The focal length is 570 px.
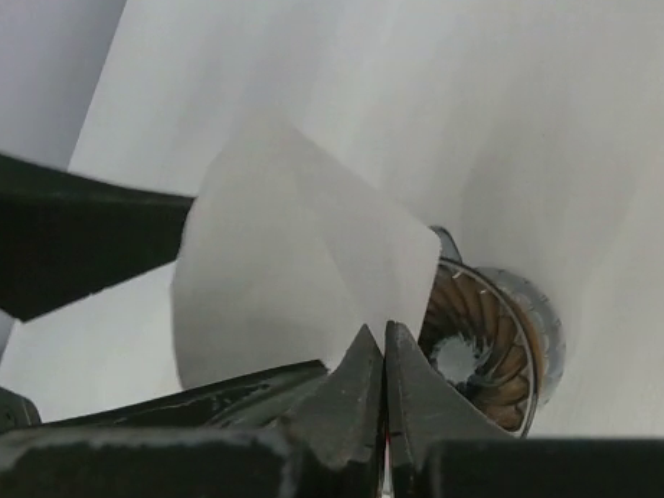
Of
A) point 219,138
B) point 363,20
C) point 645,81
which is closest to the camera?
point 645,81

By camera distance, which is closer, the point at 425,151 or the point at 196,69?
the point at 425,151

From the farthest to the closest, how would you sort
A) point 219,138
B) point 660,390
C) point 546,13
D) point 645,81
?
point 219,138 > point 546,13 > point 645,81 > point 660,390

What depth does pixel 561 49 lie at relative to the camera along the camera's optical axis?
1.282ft

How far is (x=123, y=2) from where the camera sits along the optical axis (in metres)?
0.633

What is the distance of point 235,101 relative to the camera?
0.518m

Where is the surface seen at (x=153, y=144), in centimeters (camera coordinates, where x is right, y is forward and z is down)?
(-16.8, 55.6, -9.8)

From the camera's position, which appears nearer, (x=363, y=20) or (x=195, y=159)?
(x=363, y=20)

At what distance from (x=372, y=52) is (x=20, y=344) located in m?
0.464

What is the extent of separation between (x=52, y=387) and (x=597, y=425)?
1.665 ft

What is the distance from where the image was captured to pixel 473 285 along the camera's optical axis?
0.892 ft

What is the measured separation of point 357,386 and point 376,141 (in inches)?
14.55

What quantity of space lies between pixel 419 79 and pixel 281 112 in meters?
0.125

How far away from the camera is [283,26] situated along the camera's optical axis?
504mm

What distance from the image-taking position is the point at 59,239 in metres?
0.166

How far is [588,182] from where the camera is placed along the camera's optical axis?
0.372 m

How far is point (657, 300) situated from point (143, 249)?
1.030 ft

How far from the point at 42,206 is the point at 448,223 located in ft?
1.004

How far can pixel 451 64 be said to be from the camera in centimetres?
42.8

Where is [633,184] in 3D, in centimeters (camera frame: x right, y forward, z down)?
(20.1, 35.8, -4.3)

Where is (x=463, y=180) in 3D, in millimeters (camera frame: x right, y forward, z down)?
(97, 413, -51)

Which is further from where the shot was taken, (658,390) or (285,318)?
(658,390)

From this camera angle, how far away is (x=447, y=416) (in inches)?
3.23
